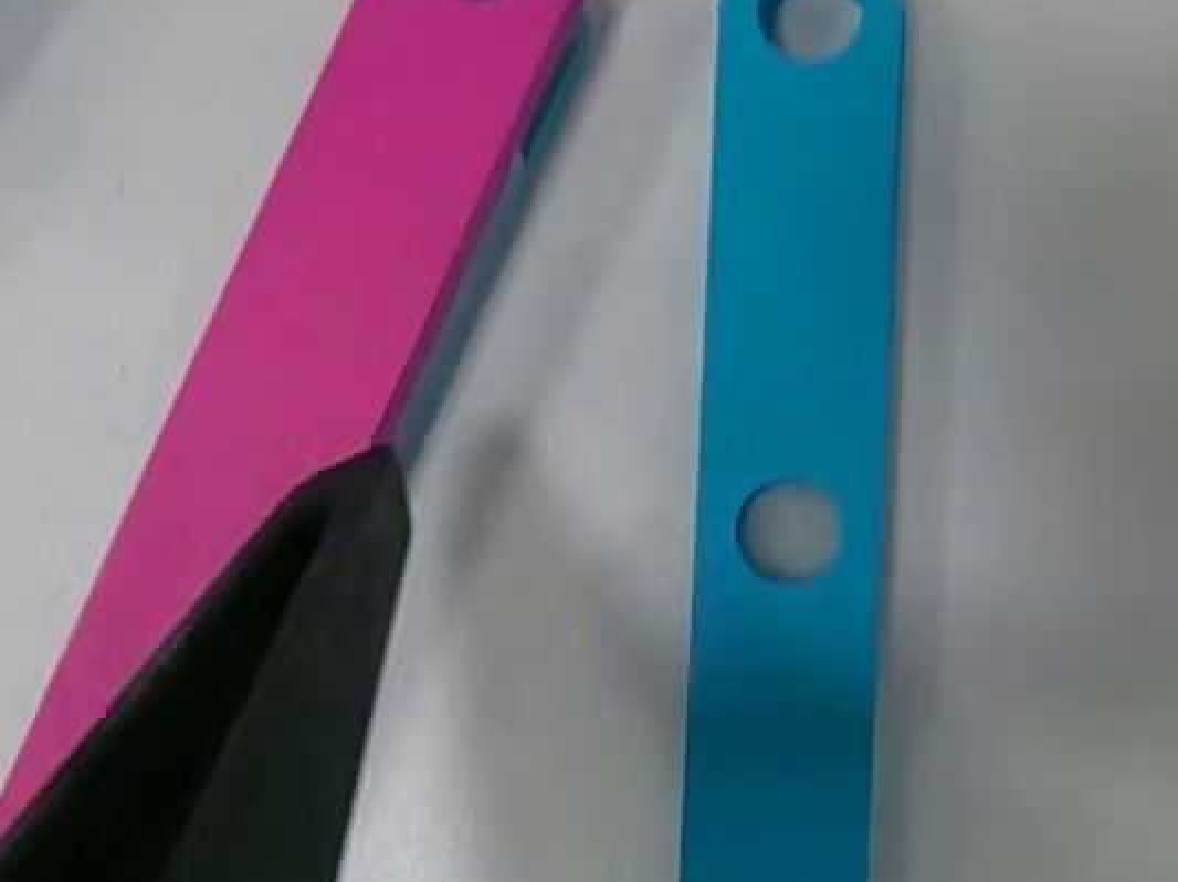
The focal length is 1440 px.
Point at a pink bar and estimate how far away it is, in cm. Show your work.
Location: (443, 56)
Edge pixels: (202, 341), (394, 426)
Size in the image = √((394 − 202)² + (426 − 341)²) = 210 px
Real size ≈ 2.0 cm
Distance from the camera = focal length × real size / size in the image = 1440 × 2.0 / 210 = 13.7 cm
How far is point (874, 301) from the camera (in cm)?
13.9
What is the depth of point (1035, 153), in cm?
14.5
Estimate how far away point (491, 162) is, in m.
0.136
